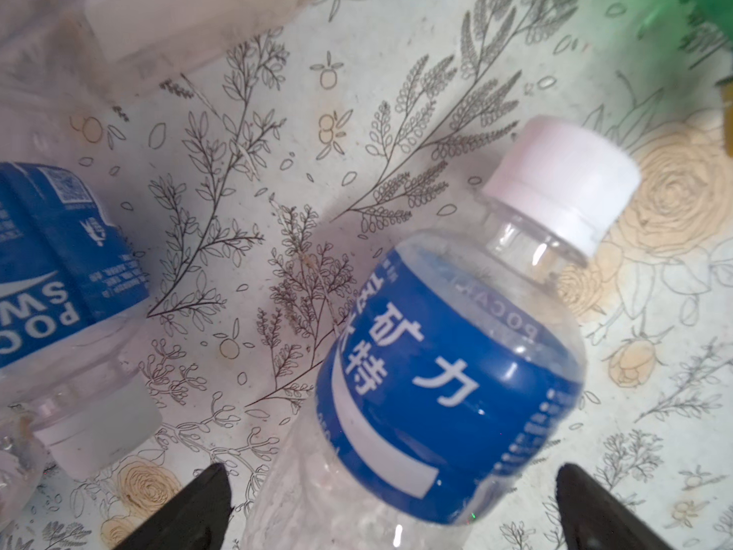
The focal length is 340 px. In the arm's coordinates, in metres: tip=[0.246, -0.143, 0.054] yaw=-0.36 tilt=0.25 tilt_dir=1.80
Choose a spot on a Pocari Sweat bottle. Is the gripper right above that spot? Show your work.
Pocari Sweat bottle: at (9, 266)
Going straight down, the gripper lands at: (410, 389)
Error right in the picture ≈ -0.106 m
Error up in the picture ≈ 0.056 m
Picture right, in the arm's axes = (cos(yaw), sin(yaw)) = (cos(-0.36), sin(-0.36)) = (0.936, -0.352)
Picture up, in the arm's axes = (-sin(yaw), cos(yaw)) = (0.352, 0.936)
Move = error right × picture right + error up × picture up = -0.106 × (0.936, -0.352) + 0.056 × (0.352, 0.936) = (-0.080, 0.090) m
Goal = tip + move = (0.246, -0.143) + (-0.080, 0.090) = (0.166, -0.053) m
Length of the move = √((-0.080)² + 0.090²) = 0.120 m
Lined up (within 0.02 m)? 0.120 ≥ 0.02, so no
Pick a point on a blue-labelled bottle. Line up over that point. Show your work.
Blue-labelled bottle: at (438, 391)
Going straight down, the gripper lands at: (410, 389)
Error right in the picture ≈ 0.012 m
Error up in the picture ≈ 0.037 m
Picture right, in the arm's axes = (cos(yaw), sin(yaw)) = (cos(-0.36), sin(-0.36)) = (0.936, -0.352)
Picture up, in the arm's axes = (-sin(yaw), cos(yaw)) = (0.352, 0.936)
Move = error right × picture right + error up × picture up = 0.012 × (0.936, -0.352) + 0.037 × (0.352, 0.936) = (0.024, 0.030) m
Goal = tip + move = (0.246, -0.143) + (0.024, 0.030) = (0.270, -0.113) m
Length of the move = √(0.024² + 0.030²) = 0.038 m
Lined up before moving (within 0.02 m)? 0.038 ≥ 0.02, so no
